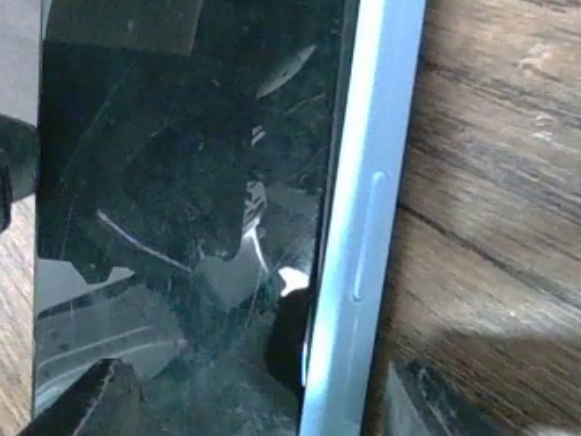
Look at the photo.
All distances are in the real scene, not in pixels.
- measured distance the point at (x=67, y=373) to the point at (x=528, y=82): 0.11m.
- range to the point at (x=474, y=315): 0.09m.
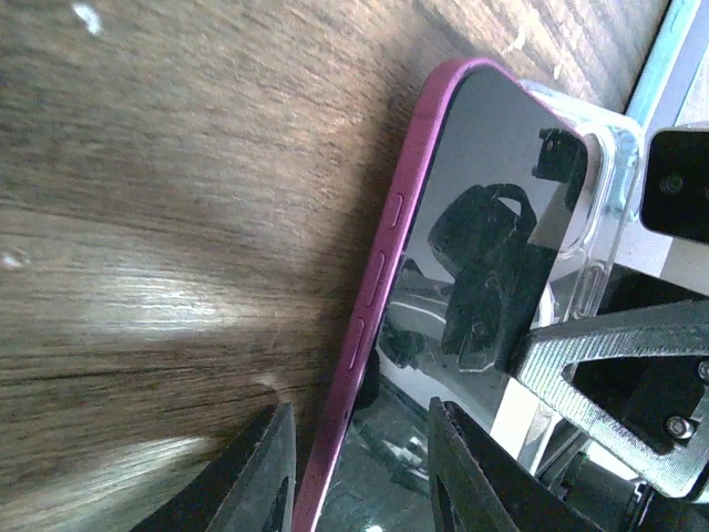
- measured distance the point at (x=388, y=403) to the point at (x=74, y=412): 0.06m.
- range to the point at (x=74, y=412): 0.06m.
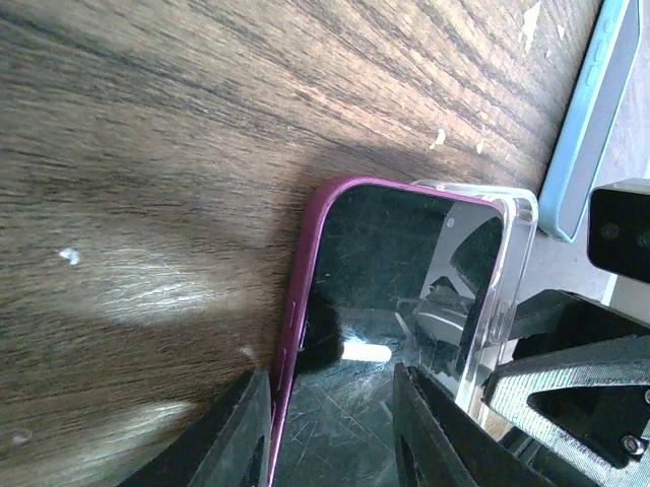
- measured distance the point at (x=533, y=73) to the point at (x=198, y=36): 0.17m.
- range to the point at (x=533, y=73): 0.18m.
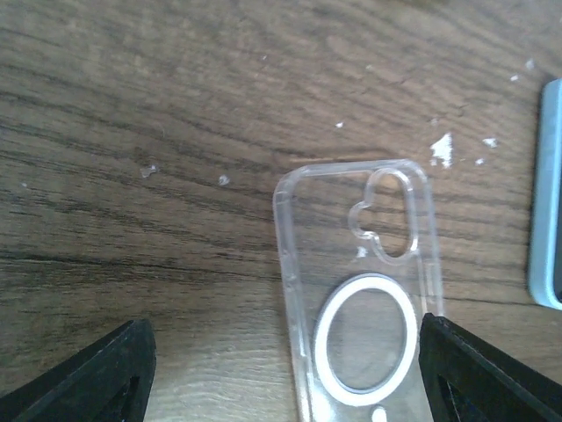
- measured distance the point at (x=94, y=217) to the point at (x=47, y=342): 0.04m.
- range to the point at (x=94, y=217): 0.11m.
